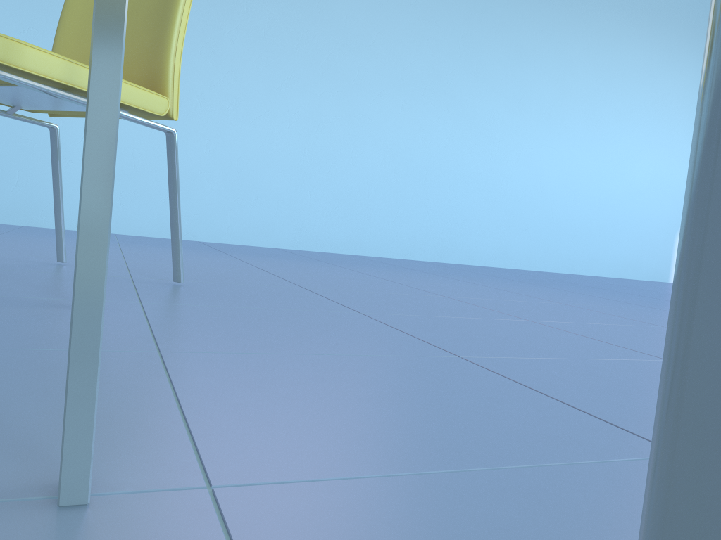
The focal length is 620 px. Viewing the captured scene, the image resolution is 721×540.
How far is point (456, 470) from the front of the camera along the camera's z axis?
43cm

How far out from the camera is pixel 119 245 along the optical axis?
7.47 feet

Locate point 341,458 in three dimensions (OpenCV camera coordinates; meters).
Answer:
(-0.01, 0.13, 0.43)

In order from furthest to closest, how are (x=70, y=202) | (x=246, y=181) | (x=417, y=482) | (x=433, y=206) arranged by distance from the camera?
(x=433, y=206), (x=246, y=181), (x=70, y=202), (x=417, y=482)

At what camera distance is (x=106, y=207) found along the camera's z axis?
316 millimetres

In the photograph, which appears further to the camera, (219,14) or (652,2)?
(652,2)

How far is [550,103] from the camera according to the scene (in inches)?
148

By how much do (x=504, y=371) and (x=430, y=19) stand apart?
10.1 feet

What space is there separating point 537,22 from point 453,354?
3414mm

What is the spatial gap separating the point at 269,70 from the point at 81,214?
3029 millimetres

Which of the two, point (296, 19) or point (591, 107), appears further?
point (591, 107)

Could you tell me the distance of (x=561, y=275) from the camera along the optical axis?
3.50 meters

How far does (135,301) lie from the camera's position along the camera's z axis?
1.02m

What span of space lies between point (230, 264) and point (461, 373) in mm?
1336

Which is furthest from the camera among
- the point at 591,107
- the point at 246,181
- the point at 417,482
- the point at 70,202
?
the point at 591,107

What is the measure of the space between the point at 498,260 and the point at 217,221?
5.42 ft

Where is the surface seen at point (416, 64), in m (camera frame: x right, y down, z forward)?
(0.31, -1.13, 3.42)

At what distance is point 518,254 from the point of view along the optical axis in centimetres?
376

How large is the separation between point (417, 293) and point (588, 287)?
136 centimetres

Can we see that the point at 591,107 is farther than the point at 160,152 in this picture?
Yes

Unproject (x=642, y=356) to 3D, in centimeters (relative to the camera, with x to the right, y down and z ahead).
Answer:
(46, 14, 101)

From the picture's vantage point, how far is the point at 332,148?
3.31 meters

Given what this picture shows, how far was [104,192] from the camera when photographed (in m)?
0.32
